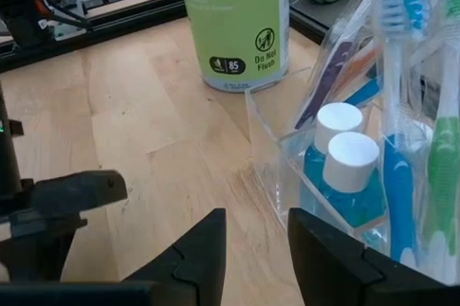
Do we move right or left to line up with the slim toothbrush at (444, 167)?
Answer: My answer: right.
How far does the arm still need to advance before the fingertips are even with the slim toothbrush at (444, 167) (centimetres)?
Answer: Estimated 1.9 centimetres.
